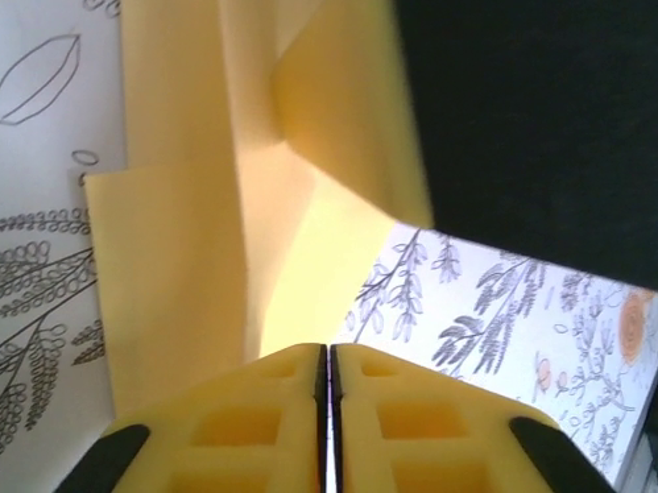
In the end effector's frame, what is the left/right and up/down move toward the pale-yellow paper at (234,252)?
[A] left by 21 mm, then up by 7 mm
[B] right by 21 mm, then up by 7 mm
A
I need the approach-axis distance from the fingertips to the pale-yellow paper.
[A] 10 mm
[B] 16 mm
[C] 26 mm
C
